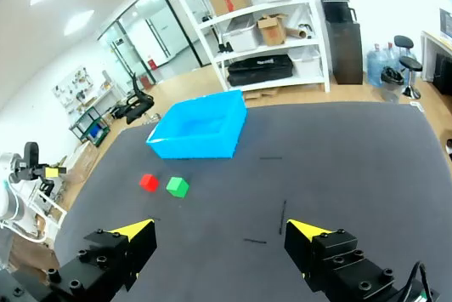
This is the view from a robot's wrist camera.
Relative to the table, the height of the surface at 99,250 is 222mm.
